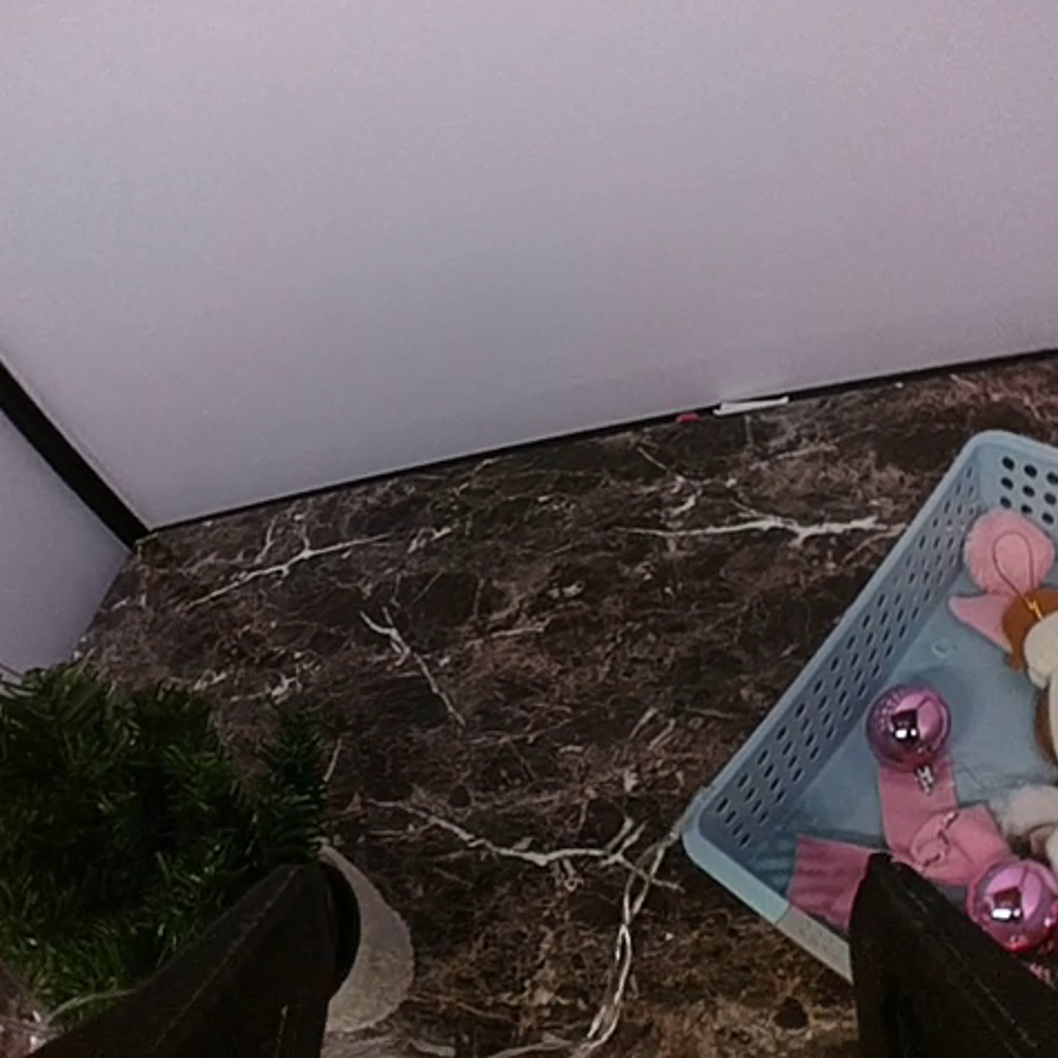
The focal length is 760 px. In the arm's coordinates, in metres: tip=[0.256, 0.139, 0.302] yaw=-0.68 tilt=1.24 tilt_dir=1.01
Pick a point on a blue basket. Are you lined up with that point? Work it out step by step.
Blue basket: at (798, 780)
Going straight down, the gripper lands at: (802, 1051)
Error right in the image ≈ 0.017 m
Error up in the image ≈ 0.141 m
Image right, in the arm's axes = (cos(yaw), sin(yaw)) = (cos(-0.68), sin(-0.68)) = (0.778, -0.629)
Image up, in the arm's axes = (-sin(yaw), cos(yaw)) = (0.629, 0.778)
Move = error right × image right + error up × image up = 0.017 × (0.778, -0.629) + 0.141 × (0.629, 0.778) = (0.102, 0.099) m
Target = tip + move = (0.256, 0.139) + (0.102, 0.099) = (0.358, 0.238) m
Distance to move = √(0.102² + 0.099²) = 0.142 m
Lined up (within 0.02 m)? 0.142 ≥ 0.02, so no
